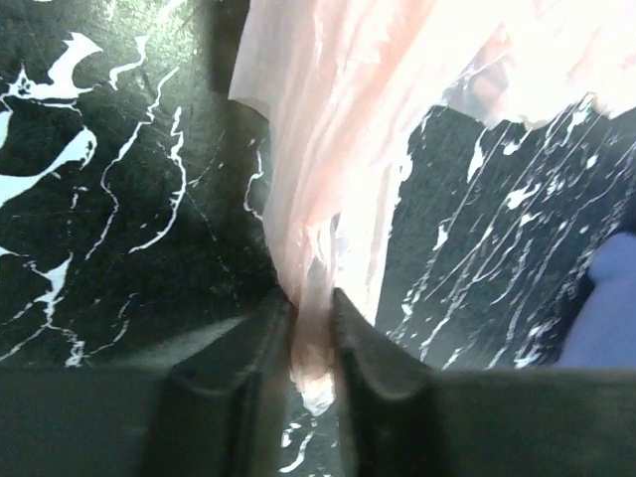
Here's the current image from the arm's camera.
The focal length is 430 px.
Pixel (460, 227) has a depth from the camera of 18.6 cm.
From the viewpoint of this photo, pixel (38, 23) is 8.4 cm away.
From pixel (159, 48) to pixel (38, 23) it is 2.3 cm.
